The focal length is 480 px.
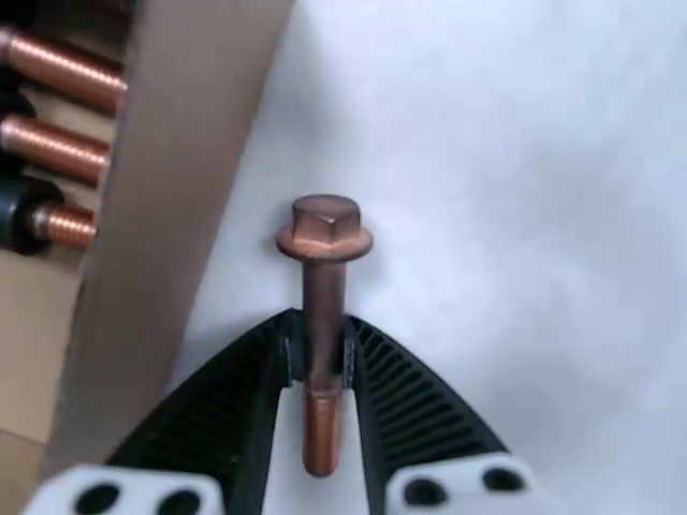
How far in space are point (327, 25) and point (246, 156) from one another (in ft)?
0.14

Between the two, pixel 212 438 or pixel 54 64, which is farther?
pixel 54 64

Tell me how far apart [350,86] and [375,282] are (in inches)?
2.16

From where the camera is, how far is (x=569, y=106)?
0.396ft

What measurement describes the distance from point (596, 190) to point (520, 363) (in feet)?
0.17

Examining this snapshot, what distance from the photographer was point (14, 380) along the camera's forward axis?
6.48 inches

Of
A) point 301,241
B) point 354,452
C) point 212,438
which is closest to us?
point 212,438

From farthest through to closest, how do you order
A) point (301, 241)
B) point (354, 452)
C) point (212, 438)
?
point (354, 452) → point (301, 241) → point (212, 438)

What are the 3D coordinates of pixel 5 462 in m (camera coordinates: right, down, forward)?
(-0.101, 0.062, 0.145)

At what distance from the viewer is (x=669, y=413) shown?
139 mm

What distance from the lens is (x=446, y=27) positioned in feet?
0.39

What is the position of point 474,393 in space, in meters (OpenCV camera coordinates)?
(0.040, 0.041, 0.147)

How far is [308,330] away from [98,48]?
0.319 feet

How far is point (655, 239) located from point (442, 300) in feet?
0.19

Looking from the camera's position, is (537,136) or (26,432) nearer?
(537,136)

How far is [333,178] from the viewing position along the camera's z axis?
13.5 cm

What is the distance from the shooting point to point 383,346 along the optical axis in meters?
0.12

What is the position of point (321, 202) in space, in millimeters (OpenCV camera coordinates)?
(-5, -14, 119)

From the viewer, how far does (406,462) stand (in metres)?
0.09

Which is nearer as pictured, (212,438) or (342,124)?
(212,438)

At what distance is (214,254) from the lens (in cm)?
15.0

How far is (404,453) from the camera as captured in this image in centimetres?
8.7

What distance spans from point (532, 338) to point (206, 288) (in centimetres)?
10.0
